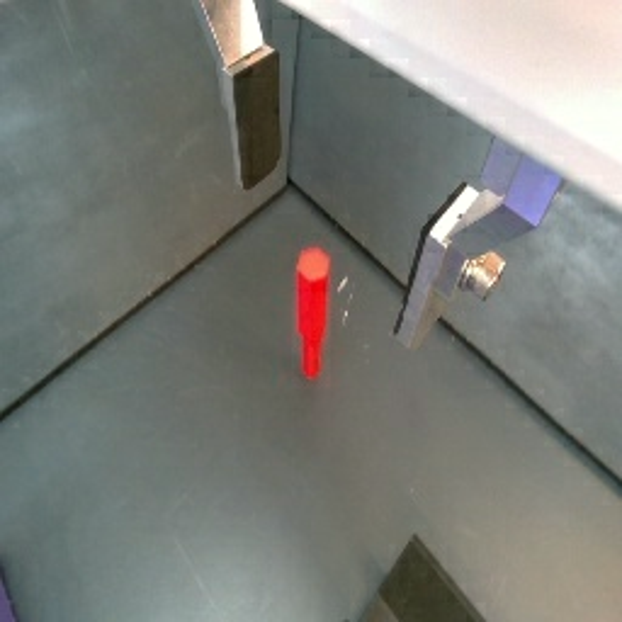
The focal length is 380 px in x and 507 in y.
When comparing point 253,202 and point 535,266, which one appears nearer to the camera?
point 535,266

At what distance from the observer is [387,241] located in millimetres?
382

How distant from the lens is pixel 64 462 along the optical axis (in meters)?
0.294

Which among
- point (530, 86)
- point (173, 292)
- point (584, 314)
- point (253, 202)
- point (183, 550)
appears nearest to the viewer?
point (530, 86)

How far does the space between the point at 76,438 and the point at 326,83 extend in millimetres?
345

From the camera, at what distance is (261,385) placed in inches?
12.90

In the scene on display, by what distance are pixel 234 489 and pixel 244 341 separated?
4.00 inches

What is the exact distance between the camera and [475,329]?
34.0cm

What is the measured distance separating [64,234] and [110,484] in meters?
0.164

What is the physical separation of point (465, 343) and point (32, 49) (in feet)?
1.357

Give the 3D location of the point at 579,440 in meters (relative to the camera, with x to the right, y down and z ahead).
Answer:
(0.217, 0.075, 0.296)

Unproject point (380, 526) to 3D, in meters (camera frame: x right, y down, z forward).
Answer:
(0.056, 0.116, 0.275)

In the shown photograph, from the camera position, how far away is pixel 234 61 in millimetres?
139

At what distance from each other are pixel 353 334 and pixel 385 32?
0.928 feet

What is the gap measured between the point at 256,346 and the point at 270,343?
0.013m

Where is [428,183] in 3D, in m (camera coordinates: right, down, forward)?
(0.118, -0.092, 0.357)

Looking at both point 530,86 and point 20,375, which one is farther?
point 20,375

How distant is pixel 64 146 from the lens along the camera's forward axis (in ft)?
1.052

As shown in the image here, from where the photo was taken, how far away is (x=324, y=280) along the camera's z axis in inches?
10.08

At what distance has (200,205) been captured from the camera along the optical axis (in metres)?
0.386

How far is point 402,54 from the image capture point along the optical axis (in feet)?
0.251

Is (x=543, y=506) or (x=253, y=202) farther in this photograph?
(x=253, y=202)

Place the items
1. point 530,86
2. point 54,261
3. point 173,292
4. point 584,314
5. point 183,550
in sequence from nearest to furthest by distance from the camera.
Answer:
point 530,86 < point 183,550 < point 584,314 < point 54,261 < point 173,292
